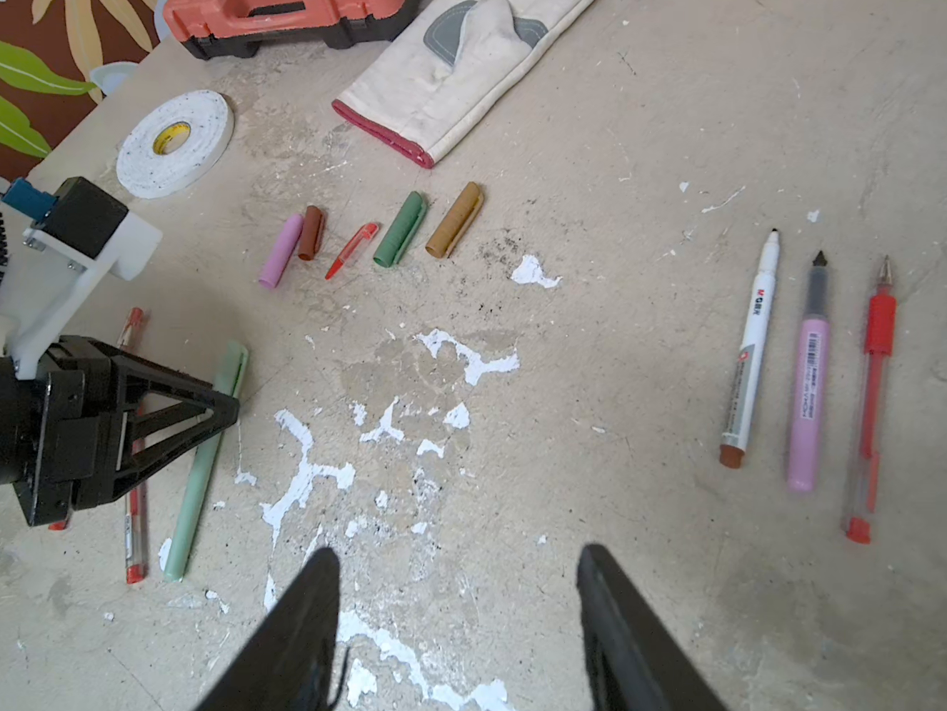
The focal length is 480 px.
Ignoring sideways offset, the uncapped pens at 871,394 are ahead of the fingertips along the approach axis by 4.9 inches.
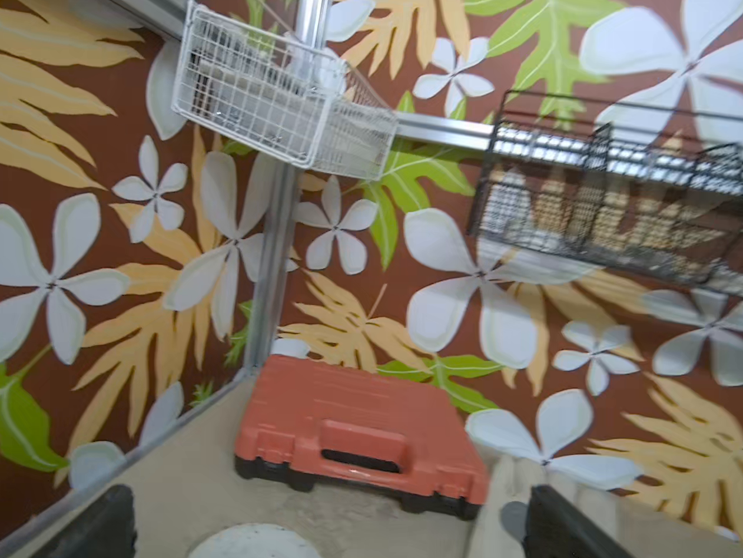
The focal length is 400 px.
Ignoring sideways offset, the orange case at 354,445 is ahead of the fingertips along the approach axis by 9.6 inches.
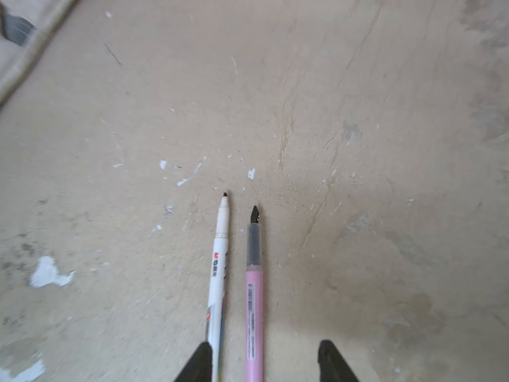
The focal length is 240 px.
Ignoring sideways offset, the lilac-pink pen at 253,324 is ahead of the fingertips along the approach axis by 1.9 inches.
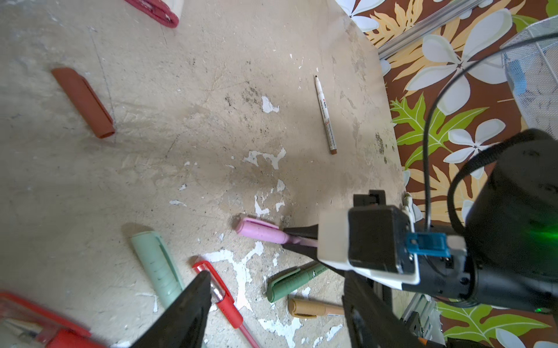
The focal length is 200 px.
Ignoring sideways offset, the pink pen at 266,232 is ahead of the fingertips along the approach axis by 3.5 inches.
